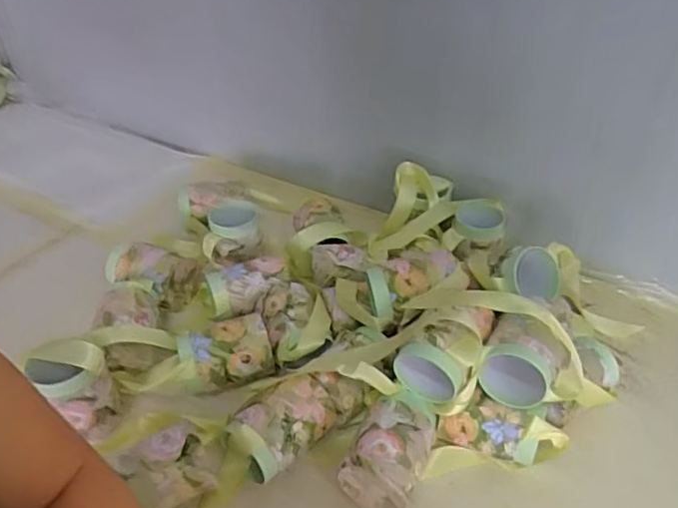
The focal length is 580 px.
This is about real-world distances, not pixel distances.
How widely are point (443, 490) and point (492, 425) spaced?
80 mm

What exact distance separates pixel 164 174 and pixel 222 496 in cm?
67.7

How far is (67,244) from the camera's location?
88.5cm

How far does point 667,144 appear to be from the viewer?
2.317ft

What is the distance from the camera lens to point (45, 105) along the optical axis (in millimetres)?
1210

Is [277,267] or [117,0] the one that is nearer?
[277,267]

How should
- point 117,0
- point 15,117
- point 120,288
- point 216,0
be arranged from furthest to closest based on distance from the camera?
point 15,117 > point 117,0 > point 216,0 > point 120,288

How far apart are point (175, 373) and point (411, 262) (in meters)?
0.288

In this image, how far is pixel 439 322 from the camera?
0.544 meters

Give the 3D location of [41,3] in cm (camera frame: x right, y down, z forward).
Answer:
(-52.7, -44.4, 108.6)

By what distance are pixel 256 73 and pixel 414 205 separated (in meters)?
0.284

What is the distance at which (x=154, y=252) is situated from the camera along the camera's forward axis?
744 millimetres

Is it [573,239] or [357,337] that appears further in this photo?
[573,239]

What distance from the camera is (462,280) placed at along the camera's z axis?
616 mm

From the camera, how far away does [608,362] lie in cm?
59.9

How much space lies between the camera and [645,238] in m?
0.807

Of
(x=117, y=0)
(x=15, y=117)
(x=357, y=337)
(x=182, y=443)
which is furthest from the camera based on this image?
(x=15, y=117)

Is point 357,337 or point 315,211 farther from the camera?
point 315,211

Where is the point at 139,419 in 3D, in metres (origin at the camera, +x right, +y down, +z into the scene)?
(-0.209, 0.175, 0.615)

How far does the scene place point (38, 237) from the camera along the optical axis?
2.960 ft

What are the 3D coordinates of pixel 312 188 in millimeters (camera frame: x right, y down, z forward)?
(-44, -110, 985)

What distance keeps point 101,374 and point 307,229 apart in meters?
0.327

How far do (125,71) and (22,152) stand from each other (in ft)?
0.958
